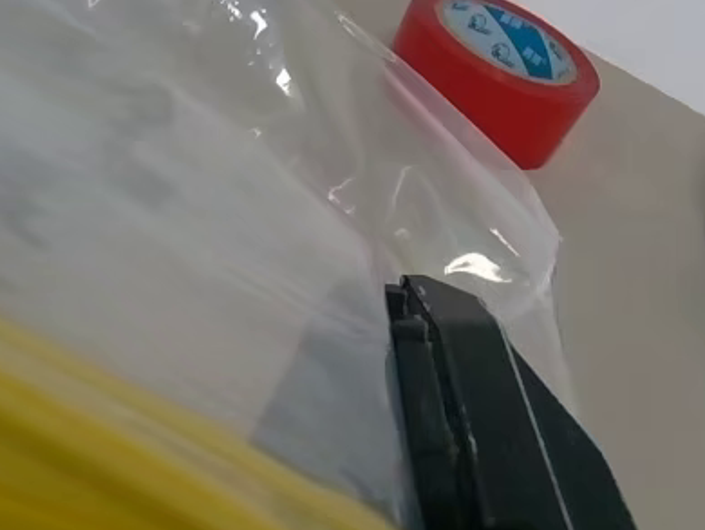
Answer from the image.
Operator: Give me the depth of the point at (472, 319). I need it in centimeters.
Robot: 7.6 centimeters.
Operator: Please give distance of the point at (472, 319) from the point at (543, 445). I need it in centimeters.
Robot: 1.6 centimeters.
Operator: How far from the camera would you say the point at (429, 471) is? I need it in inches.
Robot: 2.5 inches.
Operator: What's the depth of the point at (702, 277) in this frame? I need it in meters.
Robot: 0.379 meters.
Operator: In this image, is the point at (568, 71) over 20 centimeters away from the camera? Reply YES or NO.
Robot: YES.
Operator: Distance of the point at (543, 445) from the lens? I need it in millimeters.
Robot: 65 millimeters.
